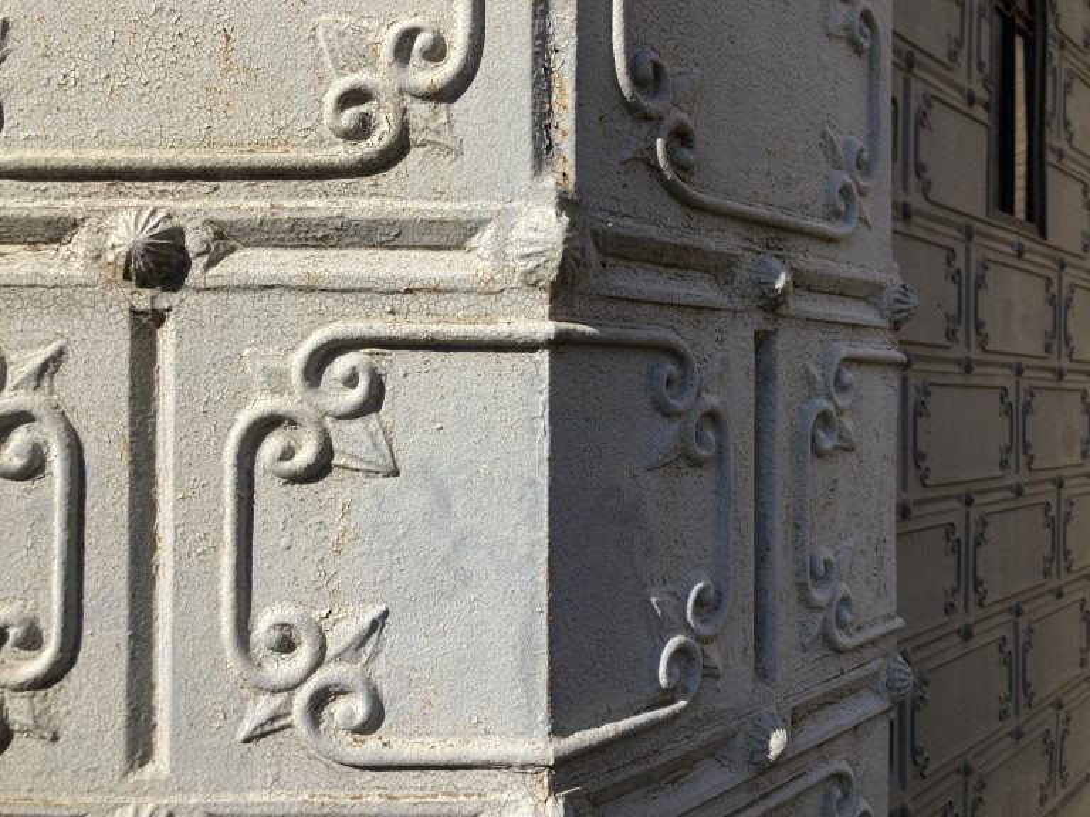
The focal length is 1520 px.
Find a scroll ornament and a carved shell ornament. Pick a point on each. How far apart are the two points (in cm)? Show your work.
Scroll ornament: pixel (345, 646), depth ≈ 100.8 cm
Carved shell ornament: pixel (148, 247), depth ≈ 98.7 cm
Difference across the image ≈ 29.1 cm
Depth difference = 100.8 − 98.7 = 2.1 cm
Distance = √(difference across the image² + depth difference²) = √(29.1² + 2.1²) = 29.2 cm
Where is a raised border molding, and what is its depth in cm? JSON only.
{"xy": [823, 443], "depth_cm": 120.9}
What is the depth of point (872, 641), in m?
1.276
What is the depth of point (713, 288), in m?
1.122
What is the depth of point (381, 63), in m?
1.015
